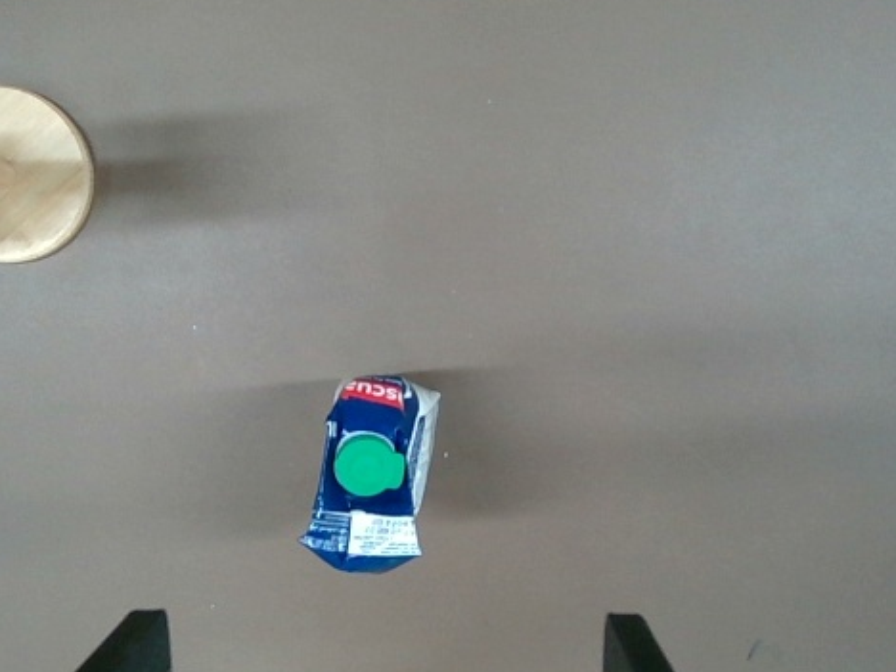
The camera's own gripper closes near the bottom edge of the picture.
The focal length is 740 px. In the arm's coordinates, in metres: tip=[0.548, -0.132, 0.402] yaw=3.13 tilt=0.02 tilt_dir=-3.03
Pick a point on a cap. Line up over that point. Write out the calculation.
Cap: pixel (370, 466)
Where the gripper would land: (403, 461)
Offset right in the picture: about -0.017 m
Offset up in the picture: about -0.001 m
Picture right, in the arm's axes = (cos(yaw), sin(yaw)) = (cos(3.13), sin(3.13)) = (-1.000, 0.012)
Picture up, in the arm's axes = (-sin(yaw), cos(yaw)) = (-0.012, -1.000)
Move = offset right * picture right + offset up * picture up = -0.017 * (-1.000, 0.012) + (-0.001) * (-0.012, -1.000) = (0.017, 0.001) m
Goal = tip + move = (0.548, -0.132) + (0.017, 0.001) = (0.565, -0.131) m
Length of the move = sqrt(0.017^2 + 0.001^2) = 0.017 m
Lined up before moving (within 0.02 m)? 0.017 < 0.02, so yes
